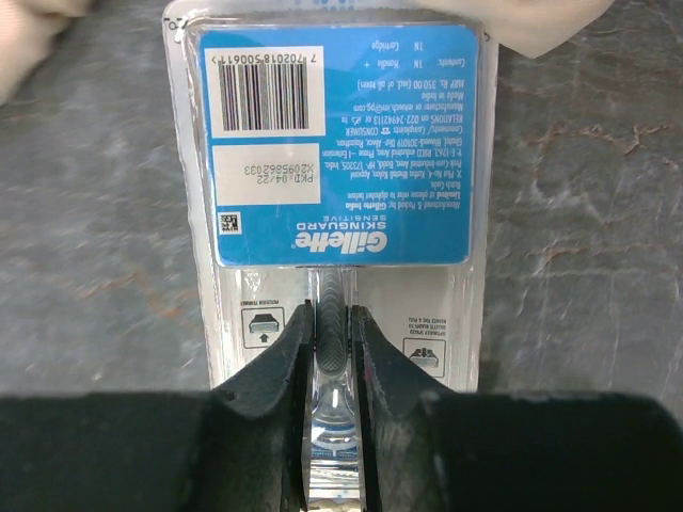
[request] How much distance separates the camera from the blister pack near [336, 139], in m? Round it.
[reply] 0.12 metres
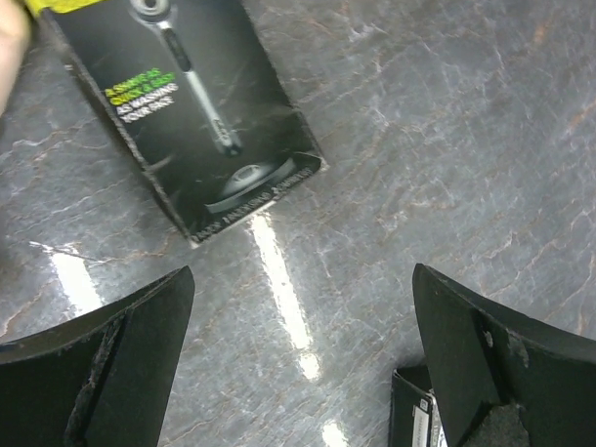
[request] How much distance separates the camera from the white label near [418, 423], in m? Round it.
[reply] 0.30 metres
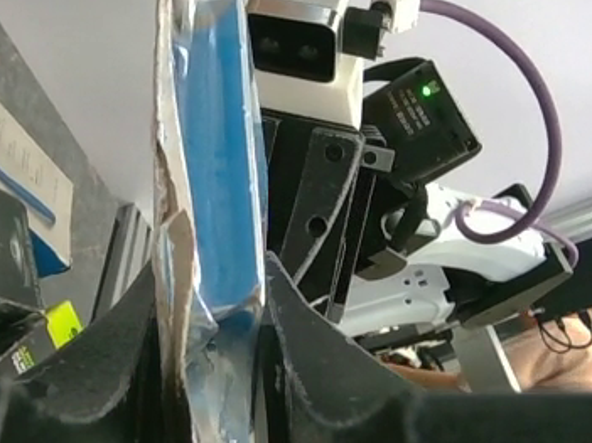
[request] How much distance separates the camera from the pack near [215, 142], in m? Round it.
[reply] 0.12 metres
